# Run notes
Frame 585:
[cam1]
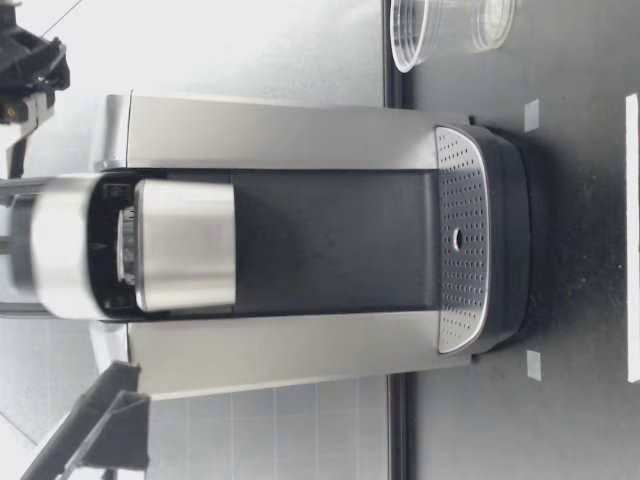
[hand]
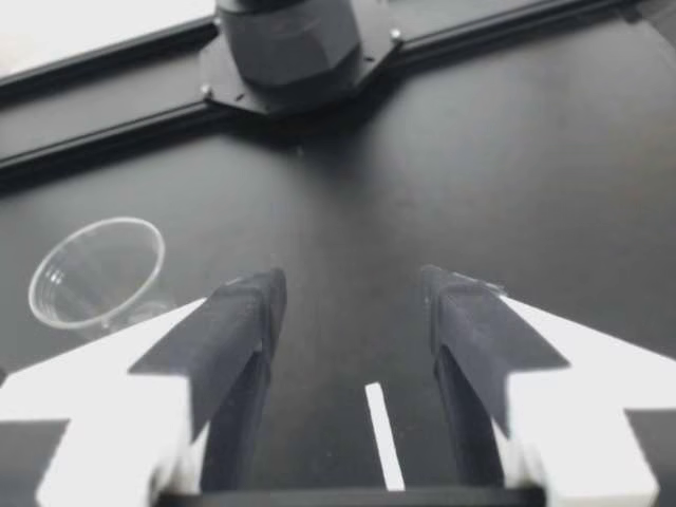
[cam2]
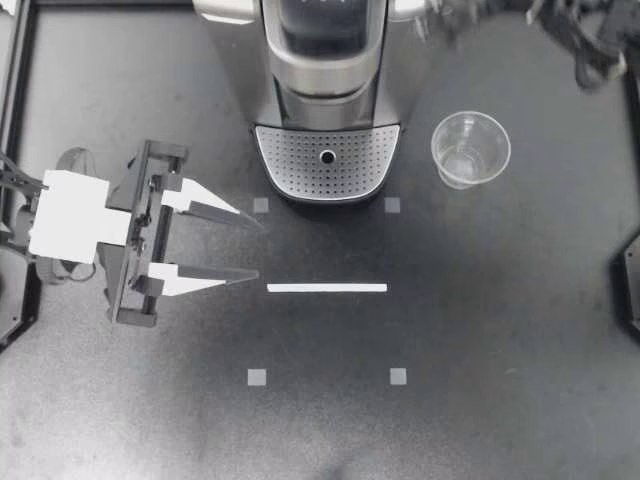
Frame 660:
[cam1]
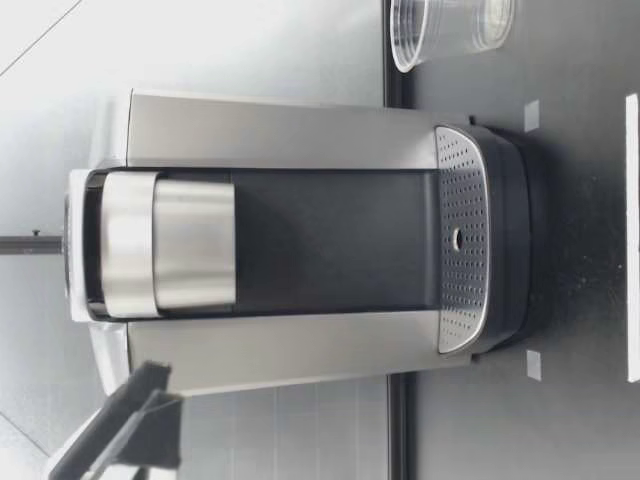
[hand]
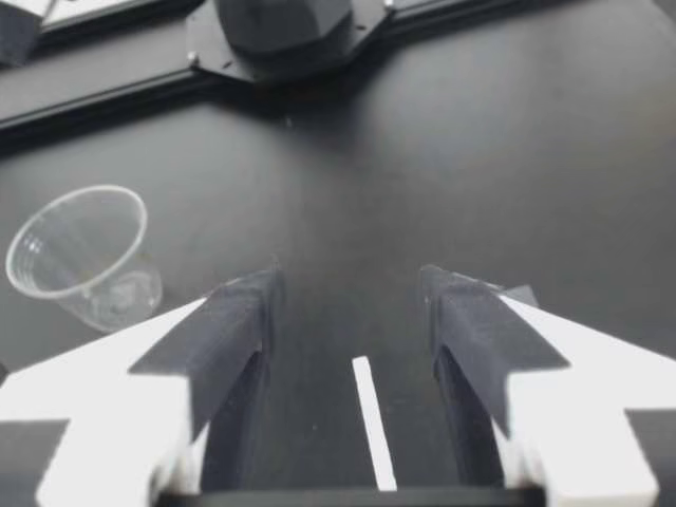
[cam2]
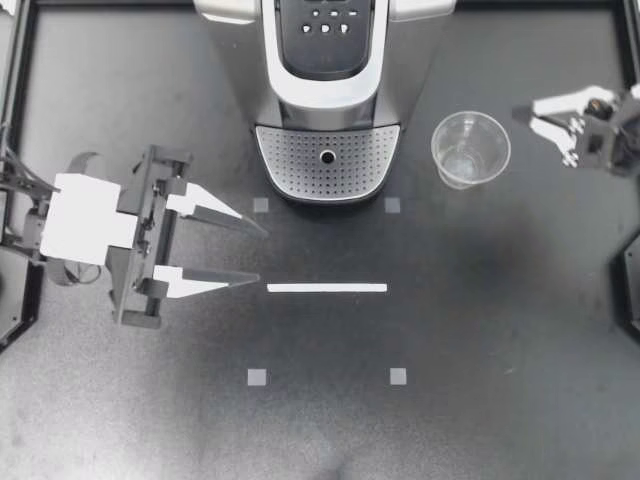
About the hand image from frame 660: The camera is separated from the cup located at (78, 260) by 47.7cm.
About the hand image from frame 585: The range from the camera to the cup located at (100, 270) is 48.8cm.
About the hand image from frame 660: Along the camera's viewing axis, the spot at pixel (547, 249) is 43.0cm out.
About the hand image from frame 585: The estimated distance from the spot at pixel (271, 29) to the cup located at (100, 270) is 24.3cm.
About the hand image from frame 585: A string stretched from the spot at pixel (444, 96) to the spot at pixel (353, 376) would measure 27.8cm.
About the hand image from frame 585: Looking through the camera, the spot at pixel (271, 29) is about 56.5cm away.
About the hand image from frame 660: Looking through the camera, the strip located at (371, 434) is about 37.5cm away.
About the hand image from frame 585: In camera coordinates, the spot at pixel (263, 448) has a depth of 40.4cm.
